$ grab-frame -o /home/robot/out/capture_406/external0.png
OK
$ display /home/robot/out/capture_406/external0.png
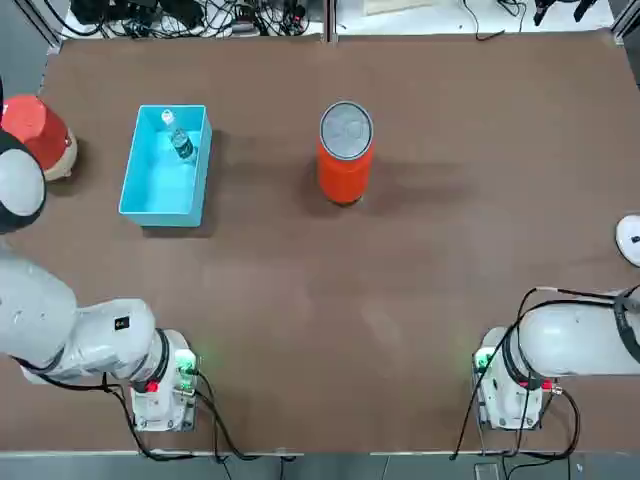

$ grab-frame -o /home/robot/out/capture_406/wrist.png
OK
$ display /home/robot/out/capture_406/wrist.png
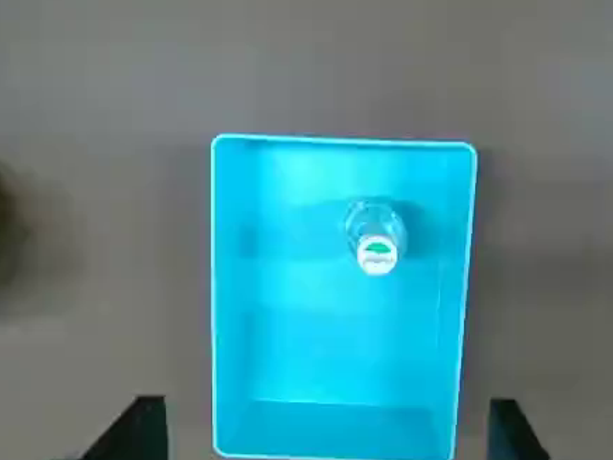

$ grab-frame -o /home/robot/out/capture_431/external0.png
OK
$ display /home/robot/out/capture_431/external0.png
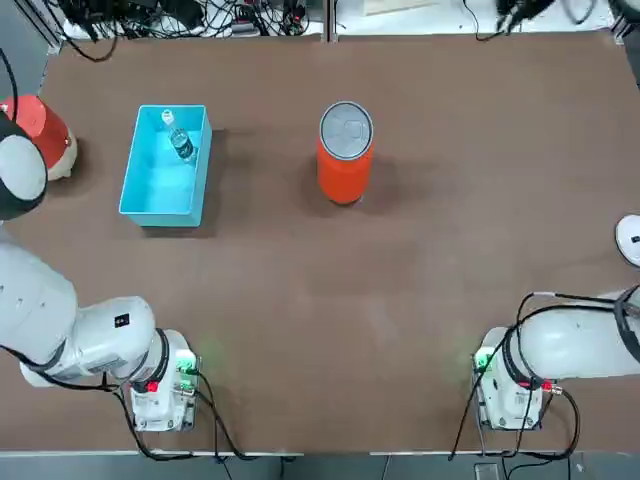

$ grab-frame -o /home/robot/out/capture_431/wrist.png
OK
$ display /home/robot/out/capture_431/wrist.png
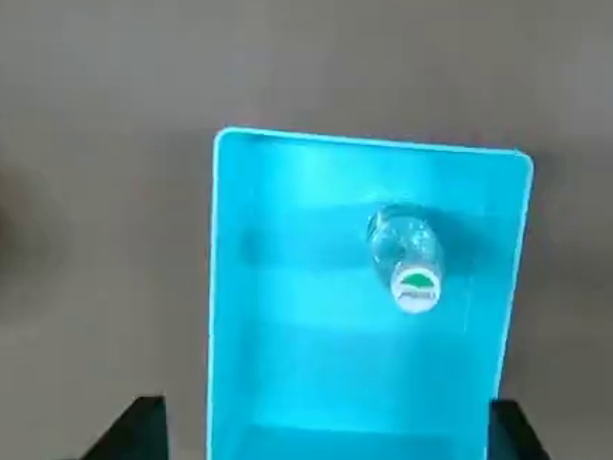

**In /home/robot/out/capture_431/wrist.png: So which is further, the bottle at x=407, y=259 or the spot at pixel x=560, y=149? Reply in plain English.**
The spot at pixel x=560, y=149 is deeper.

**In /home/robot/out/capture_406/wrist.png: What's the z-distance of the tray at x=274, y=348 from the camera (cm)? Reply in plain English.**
Its depth is about 63.9 centimeters.

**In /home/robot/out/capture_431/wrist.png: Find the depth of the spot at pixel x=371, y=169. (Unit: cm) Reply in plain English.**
Depth: 50.4 centimeters.

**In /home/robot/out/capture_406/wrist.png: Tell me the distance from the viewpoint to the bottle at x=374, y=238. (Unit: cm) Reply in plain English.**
The camera is 42.8 centimeters from the bottle at x=374, y=238.

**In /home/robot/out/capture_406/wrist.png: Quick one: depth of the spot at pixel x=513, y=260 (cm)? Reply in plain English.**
The camera is 59.3 centimeters from the spot at pixel x=513, y=260.

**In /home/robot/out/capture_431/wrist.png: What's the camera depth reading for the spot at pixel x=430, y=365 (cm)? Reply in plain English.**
Approximately 54.2 centimeters.

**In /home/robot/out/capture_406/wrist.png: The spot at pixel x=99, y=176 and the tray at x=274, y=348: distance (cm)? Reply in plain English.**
Roughly 27.5 centimeters.

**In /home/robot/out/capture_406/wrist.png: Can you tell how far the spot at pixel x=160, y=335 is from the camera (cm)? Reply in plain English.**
Looks like 65.2 centimeters.

